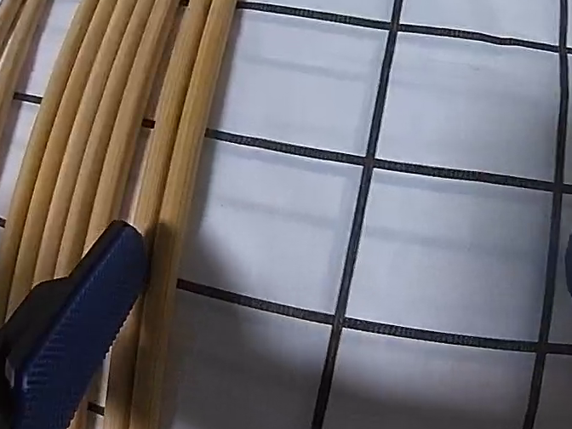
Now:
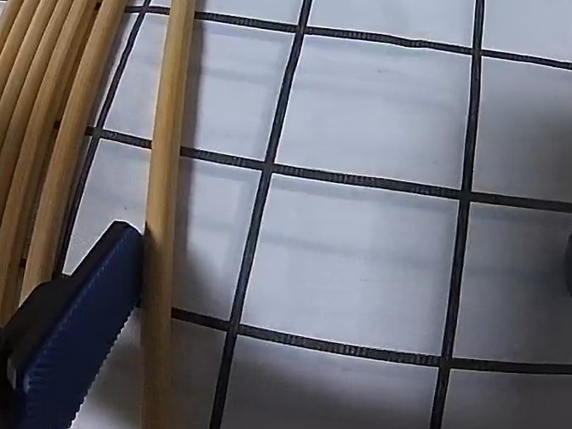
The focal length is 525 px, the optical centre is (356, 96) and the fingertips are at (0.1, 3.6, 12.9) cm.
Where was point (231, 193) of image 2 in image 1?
[334, 188]
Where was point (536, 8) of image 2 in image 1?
out of view
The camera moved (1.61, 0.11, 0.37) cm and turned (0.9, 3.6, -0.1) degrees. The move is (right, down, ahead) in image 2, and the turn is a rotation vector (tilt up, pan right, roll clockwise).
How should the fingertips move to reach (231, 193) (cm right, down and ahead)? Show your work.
Same point in image 1: (334, 188)
Lens distortion: small
Corrected for the turn = (334, 188) rotated by (-0.9, -3.6, 0.1) degrees = (301, 197)
Parallax in x = 301 - 231 = 70 px
Pixels from centre = 301 - 356 = -55 px
Depth = (focal length * move right - pixels from centre * move ahead) / parallax = (525 * 1.61 - (-55) * 0.37) / 70 = (845.25 - (-20.35)) / 70 = 865.6 / 70 = 12.4 cm
Right of the camera: about -3.1 cm
Down from the camera: about 2.4 cm
Offset = (right, down, depth) - fingertips = (-3.1, 2.4, 12.4) - (0.1, 3.6, 12.9) = (-3.2, -1.2, -0.5) cm
Between the fingers? maybe
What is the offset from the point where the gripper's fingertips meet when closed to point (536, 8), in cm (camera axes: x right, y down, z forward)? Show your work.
Same point in image 1: out of view, so can't triangulate
Depth by eye: about 14.0 cm
Right of the camera: about 5.1 cm
Down from the camera: about -2.5 cm
Offset = (right, down, depth) - fingertips = (5.1, -2.5, 14.0) - (0.1, 3.6, 12.9) = (5.0, -6.1, 1.1) cm
Between the fingers? no
